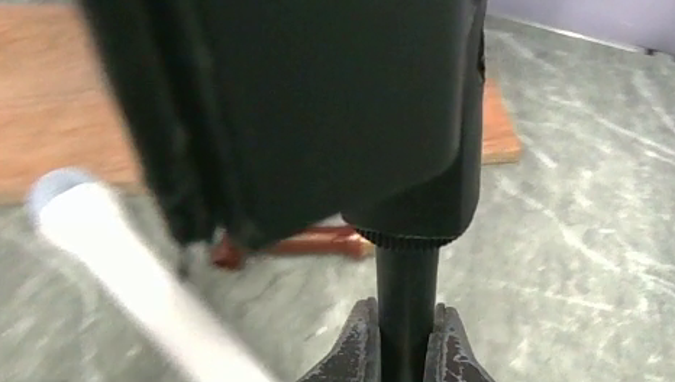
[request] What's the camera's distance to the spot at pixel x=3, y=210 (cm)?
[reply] Around 45.3 centimetres.
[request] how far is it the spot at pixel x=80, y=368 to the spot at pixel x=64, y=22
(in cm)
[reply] About 32.6 centimetres apart.
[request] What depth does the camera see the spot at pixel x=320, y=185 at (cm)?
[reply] The spot at pixel x=320, y=185 sits about 6.4 centimetres away.
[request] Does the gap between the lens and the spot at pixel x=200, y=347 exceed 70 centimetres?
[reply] nope
